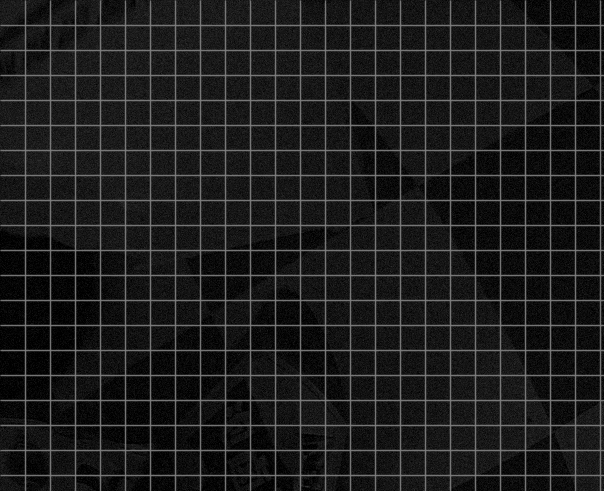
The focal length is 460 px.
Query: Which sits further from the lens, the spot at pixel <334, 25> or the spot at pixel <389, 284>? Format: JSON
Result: {"answer": "spot at pixel <334, 25>"}
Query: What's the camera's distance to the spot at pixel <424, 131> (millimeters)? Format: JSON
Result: {"answer_mm": 133}
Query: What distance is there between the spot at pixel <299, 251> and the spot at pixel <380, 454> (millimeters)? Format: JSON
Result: {"answer_mm": 62}
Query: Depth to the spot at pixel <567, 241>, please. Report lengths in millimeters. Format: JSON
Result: {"answer_mm": 115}
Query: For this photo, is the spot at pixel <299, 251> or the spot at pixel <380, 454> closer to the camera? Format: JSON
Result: {"answer": "spot at pixel <380, 454>"}
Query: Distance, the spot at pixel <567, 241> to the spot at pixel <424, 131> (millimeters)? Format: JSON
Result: {"answer_mm": 52}
